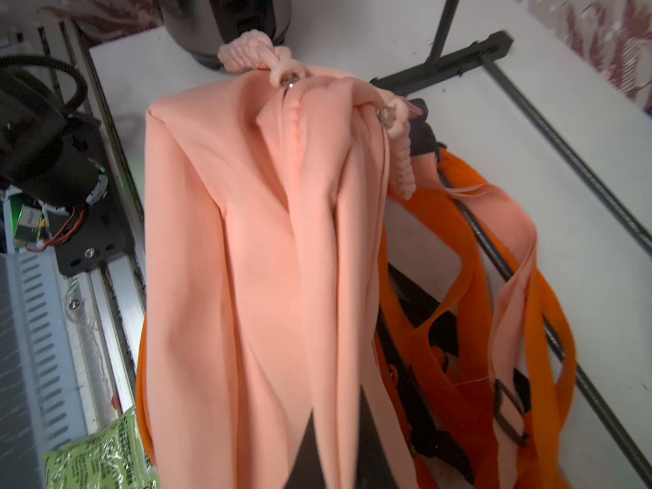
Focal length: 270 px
The camera's distance to the surface at (202, 178) comes out to 13 cm.
The camera's distance to the surface at (609, 246) comes out to 32 cm.
The camera's distance to the surface at (598, 243) comes out to 32 cm.
The camera's distance to the surface at (626, 188) comes out to 35 cm.
